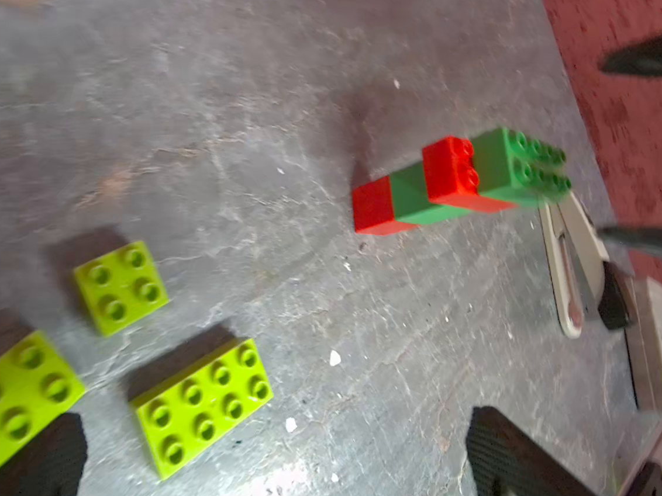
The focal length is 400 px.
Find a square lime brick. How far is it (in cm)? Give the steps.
Position in the image: (119, 280)
Endpoints: (107, 254), (136, 321)
Size in pixels = √((136 − 107)² + (321 − 254)²) = 73 px
Real size ≈ 3.1 cm
Distance = focal length × real size / size in pixels = 400 × 3.1 / 73 = 17.0 cm
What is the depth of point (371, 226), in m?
0.284
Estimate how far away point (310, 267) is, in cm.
26.4
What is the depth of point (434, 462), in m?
0.284
